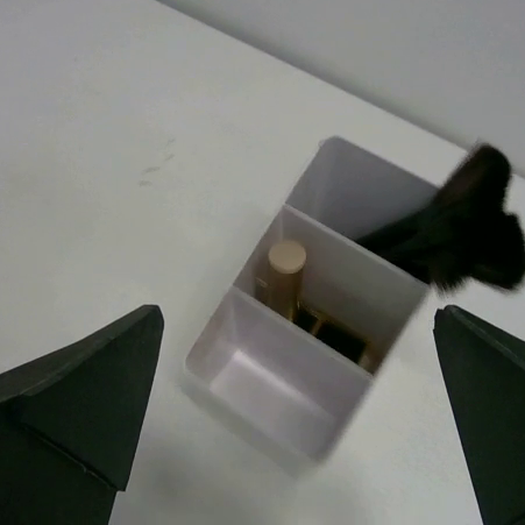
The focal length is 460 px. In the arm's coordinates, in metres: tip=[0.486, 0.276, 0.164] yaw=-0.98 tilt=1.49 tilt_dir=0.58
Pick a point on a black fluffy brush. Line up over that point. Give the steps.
Black fluffy brush: pixel (461, 228)
Spot straight below the gripper: (279, 447)
Error right in the picture ~ 0.076 m
Error up in the picture ~ 0.060 m
Picture right, in the arm's axes = (cos(yaw), sin(yaw)) = (cos(-0.98), sin(-0.98)) = (0.557, -0.830)
Picture up, in the arm's axes = (-sin(yaw), cos(yaw)) = (0.830, 0.557)
Move = error right * picture right + error up * picture up = 0.076 * (0.557, -0.830) + 0.060 * (0.830, 0.557) = (0.092, -0.030) m
Goal = tip + move = (0.486, 0.276) + (0.092, -0.030) = (0.578, 0.246) m
Distance to move = sqrt(0.092**2 + (-0.030)**2) = 0.097 m
Lined up already (within 0.02 m)? 0.097 >= 0.02, so no
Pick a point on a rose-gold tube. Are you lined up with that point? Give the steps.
Rose-gold tube: pixel (284, 271)
Spot straight below the gripper: (279, 447)
Error right in the picture ~ -0.001 m
Error up in the picture ~ 0.072 m
Picture right, in the arm's axes = (cos(yaw), sin(yaw)) = (cos(-0.98), sin(-0.98)) = (0.557, -0.830)
Picture up, in the arm's axes = (-sin(yaw), cos(yaw)) = (0.830, 0.557)
Move = error right * picture right + error up * picture up = -0.001 * (0.557, -0.830) + 0.072 * (0.830, 0.557) = (0.059, 0.041) m
Goal = tip + move = (0.486, 0.276) + (0.059, 0.041) = (0.545, 0.317) m
Distance to move = sqrt(0.059**2 + 0.041**2) = 0.072 m
Lined up (within 0.02 m)? 0.072 >= 0.02, so no
